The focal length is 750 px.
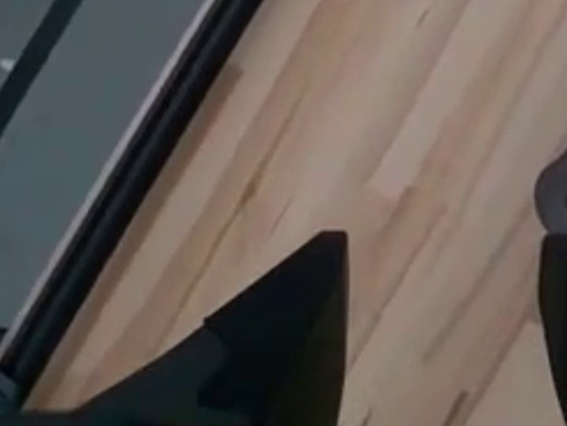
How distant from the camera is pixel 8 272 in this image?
1.70 metres

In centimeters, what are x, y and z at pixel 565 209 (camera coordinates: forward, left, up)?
(39.5, -15.4, 0.1)

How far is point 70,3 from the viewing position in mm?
1762

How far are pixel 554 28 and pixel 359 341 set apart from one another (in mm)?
214

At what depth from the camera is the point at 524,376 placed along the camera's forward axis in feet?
1.29

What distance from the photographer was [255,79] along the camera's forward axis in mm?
495

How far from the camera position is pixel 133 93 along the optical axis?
5.369 ft

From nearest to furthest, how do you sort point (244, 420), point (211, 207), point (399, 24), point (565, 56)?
point (244, 420), point (565, 56), point (399, 24), point (211, 207)

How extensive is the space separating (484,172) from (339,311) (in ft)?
1.14

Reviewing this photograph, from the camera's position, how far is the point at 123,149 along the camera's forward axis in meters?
0.52

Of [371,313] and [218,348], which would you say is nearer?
[218,348]

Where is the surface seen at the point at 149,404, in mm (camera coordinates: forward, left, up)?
(63, 10, -15)

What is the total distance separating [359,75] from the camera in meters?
0.46

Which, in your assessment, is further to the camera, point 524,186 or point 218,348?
point 524,186

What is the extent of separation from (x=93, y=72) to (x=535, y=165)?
4.686 feet

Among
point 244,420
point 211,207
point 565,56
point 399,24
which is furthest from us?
point 211,207

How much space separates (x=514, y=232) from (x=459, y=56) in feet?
0.37

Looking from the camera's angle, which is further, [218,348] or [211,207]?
[211,207]

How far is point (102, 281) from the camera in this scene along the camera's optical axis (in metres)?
0.52

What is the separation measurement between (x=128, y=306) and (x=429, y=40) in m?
0.26

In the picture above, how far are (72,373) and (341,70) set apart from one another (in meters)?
0.26

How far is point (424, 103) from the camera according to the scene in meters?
0.44

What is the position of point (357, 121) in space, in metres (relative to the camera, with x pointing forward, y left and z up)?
(0.459, -0.047, 0.057)
